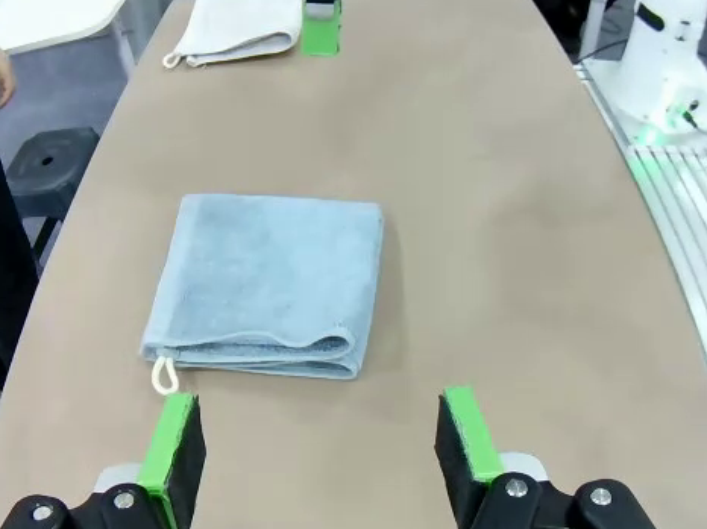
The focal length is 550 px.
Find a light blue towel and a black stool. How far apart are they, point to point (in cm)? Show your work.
Light blue towel: pixel (266, 291), depth ~ 45.2 cm
Black stool: pixel (46, 170), depth ~ 134.0 cm
Gap in the image plane ~ 74.4 cm
Depth gap = 134.0 - 45.2 = 88.8 cm
Total distance = sqrt(gap in the image plane**2 + depth gap**2) = sqrt(74.4**2 + 88.8**2) = 115.8 cm
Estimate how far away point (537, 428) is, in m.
0.363
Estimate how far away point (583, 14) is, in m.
2.018
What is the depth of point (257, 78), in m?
0.662
